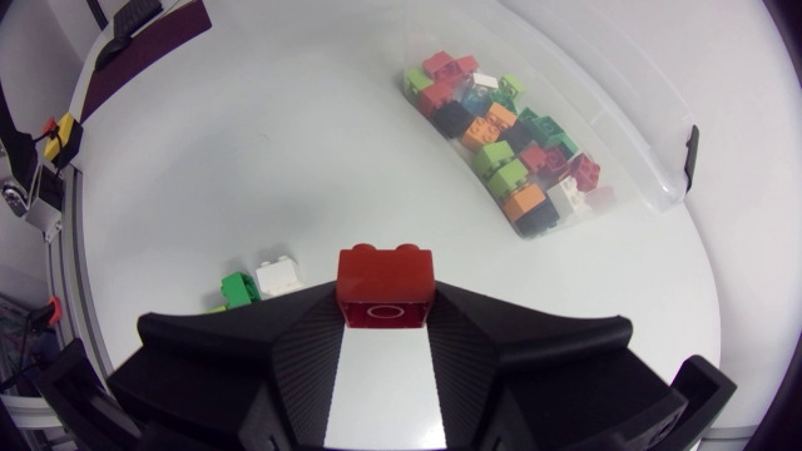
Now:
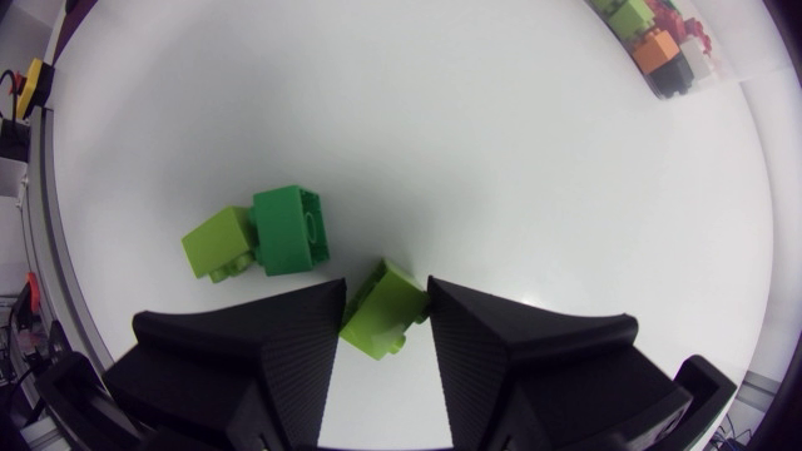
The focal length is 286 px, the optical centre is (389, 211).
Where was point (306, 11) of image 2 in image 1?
[271, 189]
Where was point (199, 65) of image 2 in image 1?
[207, 209]
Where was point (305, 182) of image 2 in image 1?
[262, 298]
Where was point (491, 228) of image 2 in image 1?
[358, 335]
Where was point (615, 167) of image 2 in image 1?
hidden
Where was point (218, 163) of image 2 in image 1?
[216, 277]
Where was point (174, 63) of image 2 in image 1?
[190, 199]
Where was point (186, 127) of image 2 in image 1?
[197, 248]
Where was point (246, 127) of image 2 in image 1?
[233, 260]
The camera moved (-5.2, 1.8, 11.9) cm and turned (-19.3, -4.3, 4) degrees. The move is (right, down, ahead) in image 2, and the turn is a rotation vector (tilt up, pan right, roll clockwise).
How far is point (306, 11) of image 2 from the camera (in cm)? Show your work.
In image 1: (271, 189)
Lens distortion: too large to triangulate
Depth by eye ≈ 13.5 cm
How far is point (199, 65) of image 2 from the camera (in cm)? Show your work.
In image 1: (207, 209)
Lens distortion: too large to triangulate
Depth by eye ≈ 13.5 cm
